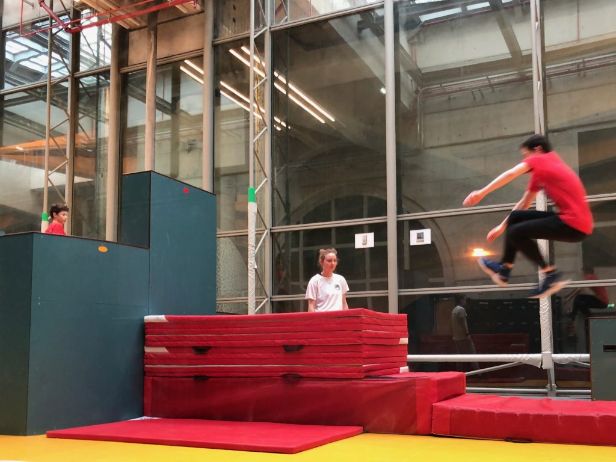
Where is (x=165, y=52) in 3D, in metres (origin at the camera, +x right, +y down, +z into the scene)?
(-2.73, -3.41, 12.70)

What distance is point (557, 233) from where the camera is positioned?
494 centimetres

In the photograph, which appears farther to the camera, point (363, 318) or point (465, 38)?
point (465, 38)

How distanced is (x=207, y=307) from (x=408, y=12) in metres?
6.24

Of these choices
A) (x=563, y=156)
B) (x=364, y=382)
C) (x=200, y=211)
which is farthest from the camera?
(x=563, y=156)

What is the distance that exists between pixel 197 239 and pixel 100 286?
4.71ft

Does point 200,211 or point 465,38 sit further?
point 465,38

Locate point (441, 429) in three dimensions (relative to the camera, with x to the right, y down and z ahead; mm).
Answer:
(1045, 1552, 5195)

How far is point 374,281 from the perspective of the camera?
1046cm

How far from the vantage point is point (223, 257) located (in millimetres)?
11688

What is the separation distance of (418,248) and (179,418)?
204 inches

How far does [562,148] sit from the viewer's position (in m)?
9.68

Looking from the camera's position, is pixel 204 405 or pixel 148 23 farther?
pixel 148 23

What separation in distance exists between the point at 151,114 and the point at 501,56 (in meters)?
6.32

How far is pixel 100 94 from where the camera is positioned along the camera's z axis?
13344mm

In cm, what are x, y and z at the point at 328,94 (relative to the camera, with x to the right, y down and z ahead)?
(35, -232, 1134)

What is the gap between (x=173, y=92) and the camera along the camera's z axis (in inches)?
495

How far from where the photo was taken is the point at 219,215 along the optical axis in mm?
11812

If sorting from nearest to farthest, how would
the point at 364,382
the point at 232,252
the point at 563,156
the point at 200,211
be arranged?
the point at 364,382, the point at 200,211, the point at 563,156, the point at 232,252

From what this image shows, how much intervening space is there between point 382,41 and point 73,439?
8.02 metres

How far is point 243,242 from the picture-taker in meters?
11.5

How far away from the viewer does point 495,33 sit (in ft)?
33.8

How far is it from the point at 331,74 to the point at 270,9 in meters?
1.75
